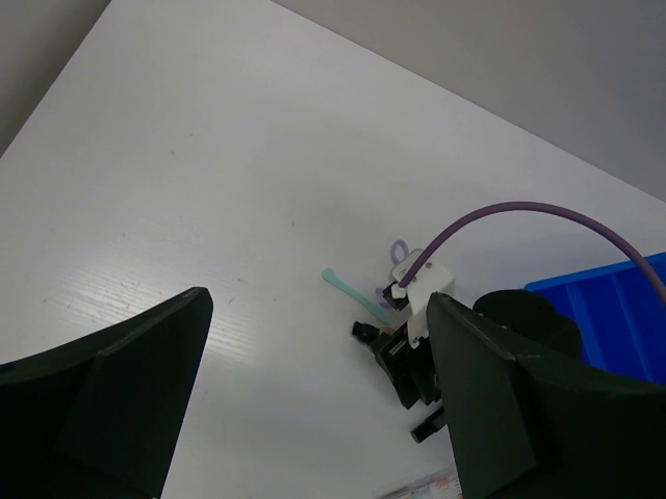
<question>Need depth of pixel x=79, y=253 from the camera.
Options: 306 mm | 439 mm</question>
<answer>439 mm</answer>
<question>From pixel x=160, y=402, how far is pixel x=79, y=253?
Options: 1763 mm | 845 mm | 3677 mm | 405 mm</question>
<answer>405 mm</answer>
<question>Pixel x=160, y=402 vs pixel x=252, y=246: is the first one nearer the camera?
Options: Yes | No</question>
<answer>Yes</answer>
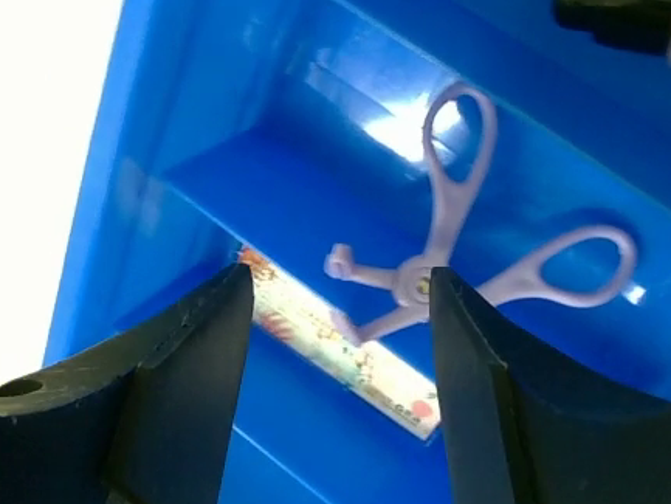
<question>Need depth of pixel x=670, y=222 from the camera.
Options: 28 mm | 188 mm | 99 mm | 53 mm</question>
<answer>188 mm</answer>
<question>From pixel x=254, y=10, how far is pixel x=670, y=222?
Options: 31 mm | 68 mm | 147 mm</question>
<answer>147 mm</answer>
<question>Pixel x=147, y=476 vs pixel x=462, y=166: is the first one nearer the camera?
Options: Yes | No</question>
<answer>Yes</answer>
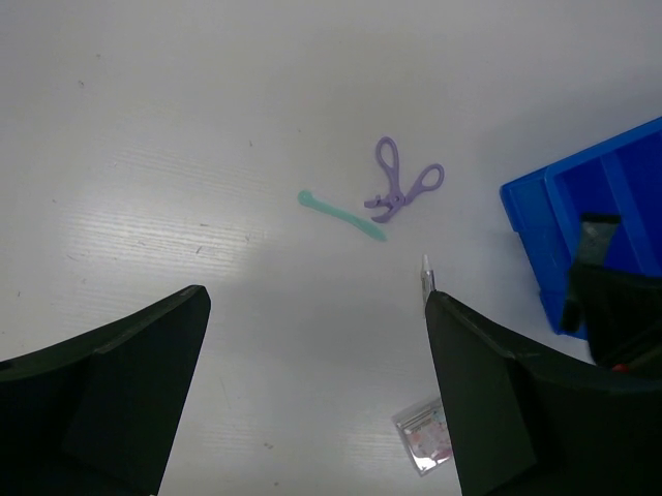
<question>Need depth of pixel x=29, y=315 from the camera.
Options: 375 mm | 648 mm | 217 mm</question>
<answer>375 mm</answer>
<question>From pixel x=564, y=73, how far is pixel x=82, y=409?
Options: 245 mm | 583 mm | 899 mm | 378 mm</question>
<answer>583 mm</answer>
<question>Pixel x=343, y=274 vs pixel x=82, y=409: is the first one nearer the camera?
Options: No | Yes</question>
<answer>No</answer>
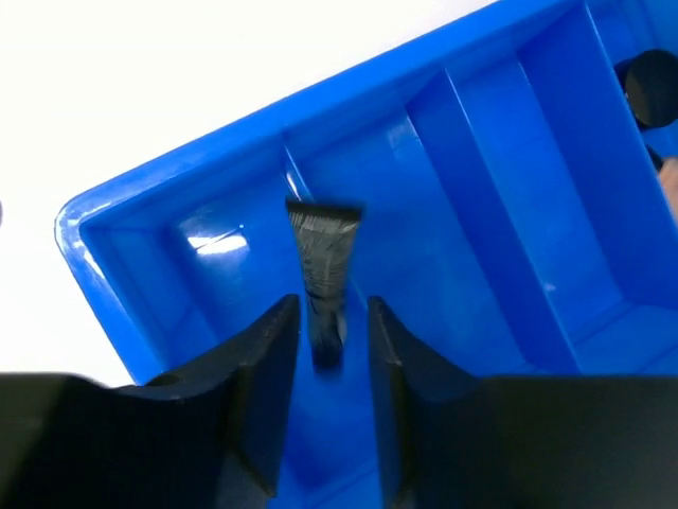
<question>Need depth of pixel x=185, y=16 from the camera.
Options: 57 mm | 90 mm | 228 mm | 143 mm</question>
<answer>228 mm</answer>
<question>From pixel x=185, y=16, how far is pixel x=28, y=33?
Options: 198 mm | 79 mm | 125 mm | 312 mm</question>
<answer>79 mm</answer>
